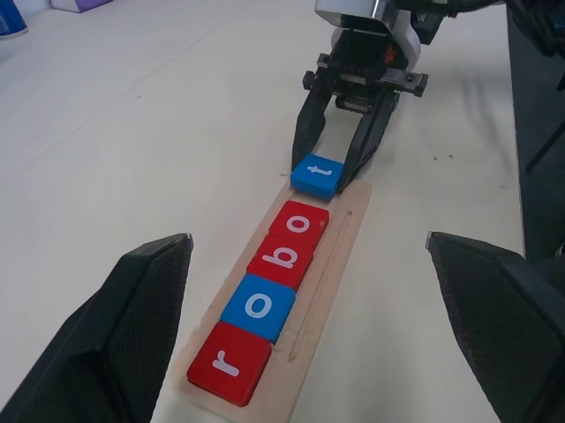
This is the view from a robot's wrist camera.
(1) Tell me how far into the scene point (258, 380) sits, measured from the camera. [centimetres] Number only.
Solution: 15.9
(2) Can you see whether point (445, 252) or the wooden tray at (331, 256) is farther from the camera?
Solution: wooden tray at (331, 256)
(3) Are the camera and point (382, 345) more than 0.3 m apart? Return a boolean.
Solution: False
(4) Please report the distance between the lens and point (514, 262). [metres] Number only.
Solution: 0.073
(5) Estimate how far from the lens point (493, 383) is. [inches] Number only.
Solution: 2.9
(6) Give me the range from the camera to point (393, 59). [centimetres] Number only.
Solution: 23.4
